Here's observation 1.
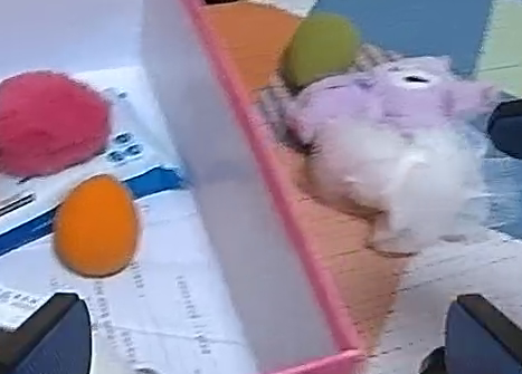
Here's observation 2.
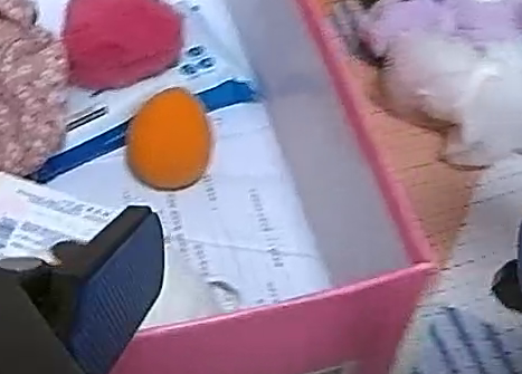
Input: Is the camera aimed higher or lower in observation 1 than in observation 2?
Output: Higher
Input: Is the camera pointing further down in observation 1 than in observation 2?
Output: No
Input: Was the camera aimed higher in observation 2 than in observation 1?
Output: No
